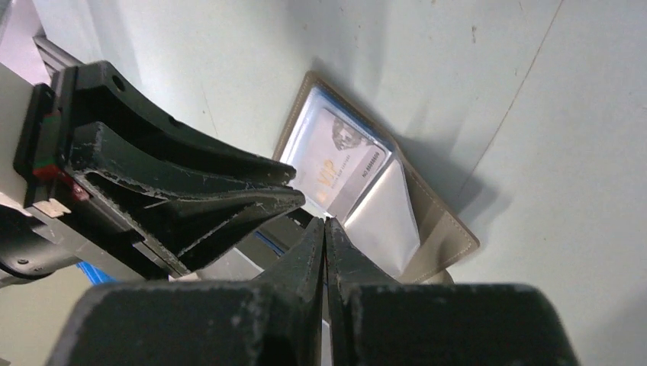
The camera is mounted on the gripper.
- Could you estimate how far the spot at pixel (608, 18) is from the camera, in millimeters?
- Estimated at 127 millimeters.
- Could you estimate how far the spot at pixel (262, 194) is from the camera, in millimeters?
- Estimated at 184 millimeters.
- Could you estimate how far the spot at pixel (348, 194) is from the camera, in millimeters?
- Estimated at 252 millimeters.
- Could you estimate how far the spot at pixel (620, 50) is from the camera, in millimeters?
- Estimated at 129 millimeters.
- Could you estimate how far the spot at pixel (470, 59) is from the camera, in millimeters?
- Estimated at 164 millimeters.
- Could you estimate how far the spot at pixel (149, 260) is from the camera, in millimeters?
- Estimated at 169 millimeters.
